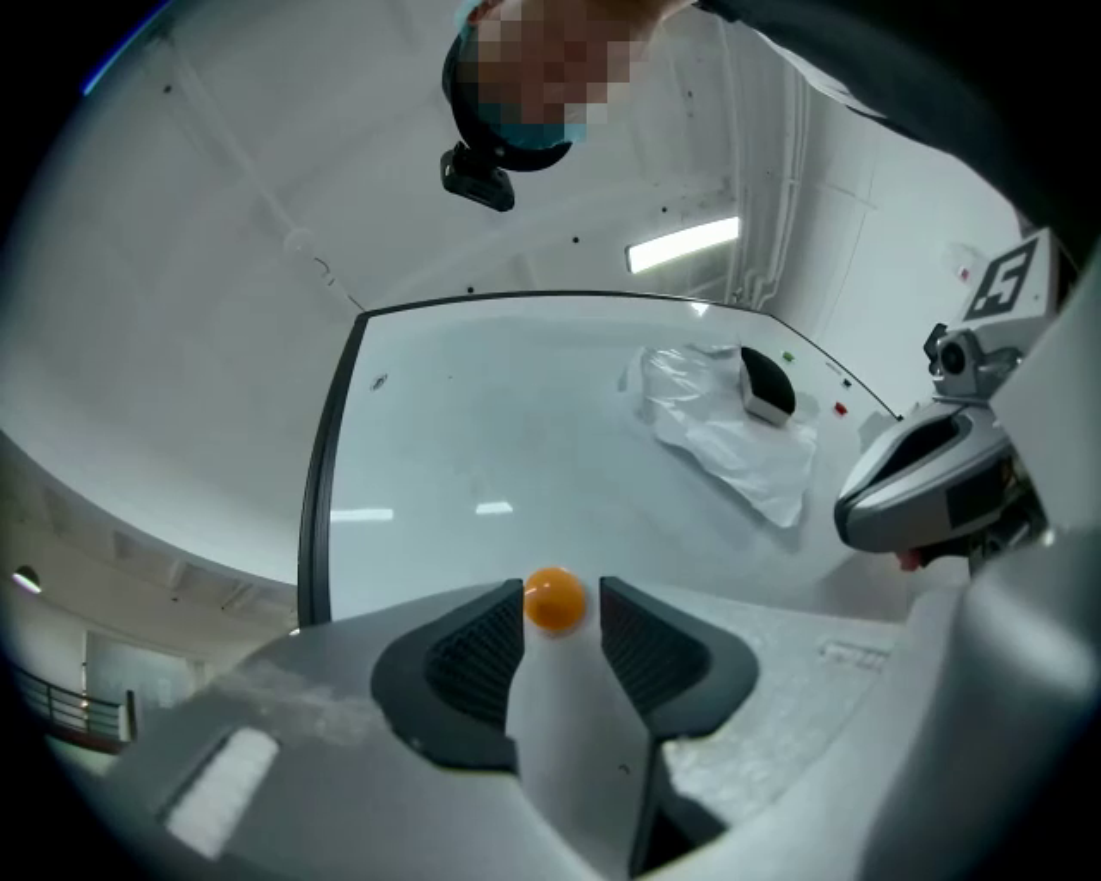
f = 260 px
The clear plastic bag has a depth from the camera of 23.6 centimetres.
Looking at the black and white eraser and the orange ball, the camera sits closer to the orange ball.
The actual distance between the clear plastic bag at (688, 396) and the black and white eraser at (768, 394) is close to 10.2 centimetres.
